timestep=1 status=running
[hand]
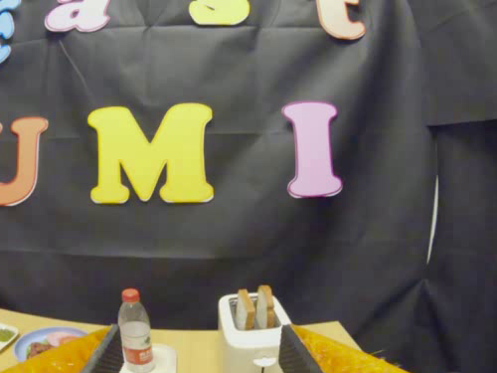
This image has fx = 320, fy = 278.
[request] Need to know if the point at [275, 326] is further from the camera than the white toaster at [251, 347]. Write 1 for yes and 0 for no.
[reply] 1
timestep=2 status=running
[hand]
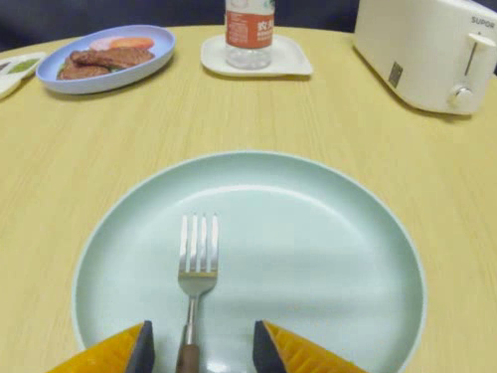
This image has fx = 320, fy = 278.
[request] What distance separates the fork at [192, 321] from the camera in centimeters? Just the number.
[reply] 15.2
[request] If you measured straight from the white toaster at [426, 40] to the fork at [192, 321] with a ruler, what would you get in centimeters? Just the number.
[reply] 35.8
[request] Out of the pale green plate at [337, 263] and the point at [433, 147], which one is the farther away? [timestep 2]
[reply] point at [433, 147]
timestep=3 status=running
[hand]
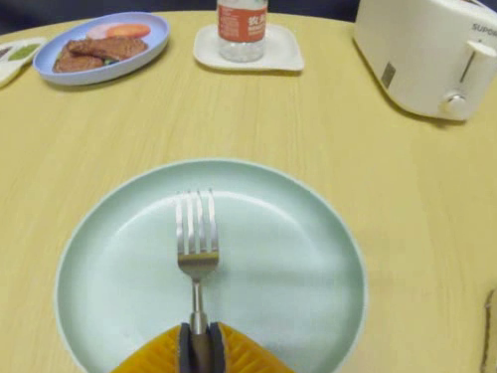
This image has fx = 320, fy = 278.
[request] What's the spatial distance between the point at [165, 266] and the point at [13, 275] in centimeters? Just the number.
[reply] 12.8
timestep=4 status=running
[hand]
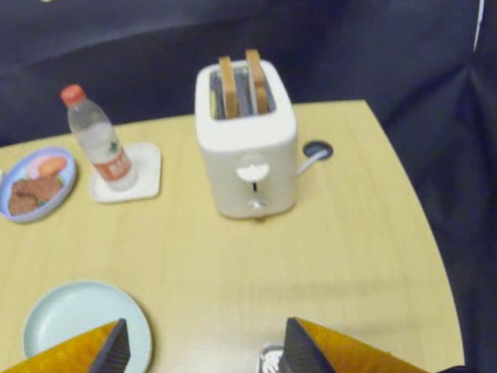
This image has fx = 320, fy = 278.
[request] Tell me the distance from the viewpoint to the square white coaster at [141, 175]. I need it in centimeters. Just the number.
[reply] 55.2
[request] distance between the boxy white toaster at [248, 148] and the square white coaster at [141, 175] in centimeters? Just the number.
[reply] 27.3
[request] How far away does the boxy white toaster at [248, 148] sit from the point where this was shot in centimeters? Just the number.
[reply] 35.8
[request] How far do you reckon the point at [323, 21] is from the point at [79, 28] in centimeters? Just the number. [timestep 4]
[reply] 54.2
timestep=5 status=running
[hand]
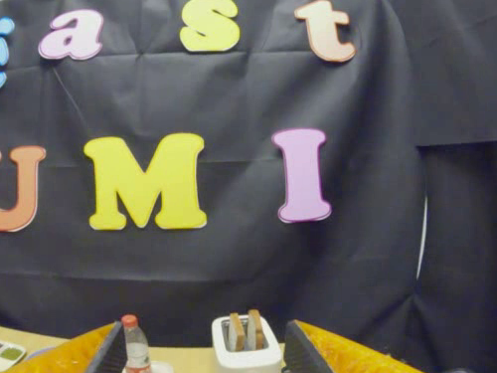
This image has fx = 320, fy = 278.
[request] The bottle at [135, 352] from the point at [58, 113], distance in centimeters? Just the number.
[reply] 79.3
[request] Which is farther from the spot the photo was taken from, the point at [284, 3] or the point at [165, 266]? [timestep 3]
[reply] point at [284, 3]
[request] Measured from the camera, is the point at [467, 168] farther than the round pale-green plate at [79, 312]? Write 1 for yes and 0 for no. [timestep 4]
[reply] 1
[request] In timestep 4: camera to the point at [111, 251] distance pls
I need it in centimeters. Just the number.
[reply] 45.2
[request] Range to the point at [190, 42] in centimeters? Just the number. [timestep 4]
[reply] 62.5
